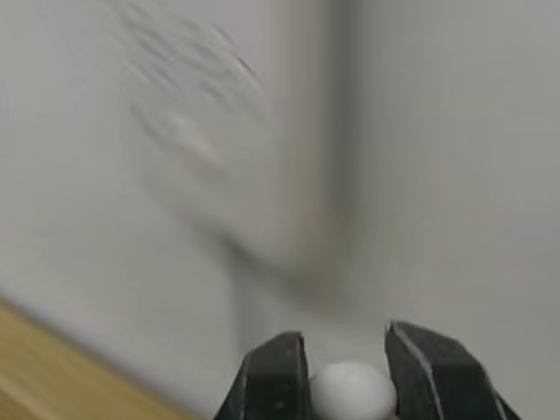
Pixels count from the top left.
Q1. Give me the depth of point <495, 404>. Roughly is fine.
A1. ~7cm

Q2. is point <66, 318> further away than 20cm from cam
True or false?
A2. true

Q3. Quick one: depth of point <480, 419>? Roughly is fine.
A3. ~7cm

Q4. What's the camera's distance to point <433, 399>? Roughly is fine.
A4. ~7cm

Q5. From the camera's viewpoint, is point <368, 32> closer in than point <438, 343>? True or false?
A5. false

Q6. Can you tell how far point <388, 410> is from the camera? Roughly is fine.
A6. ~9cm

Q7. how far apart point <495, 404> and point <66, 318>
Roughly is fine.
A7. ~47cm

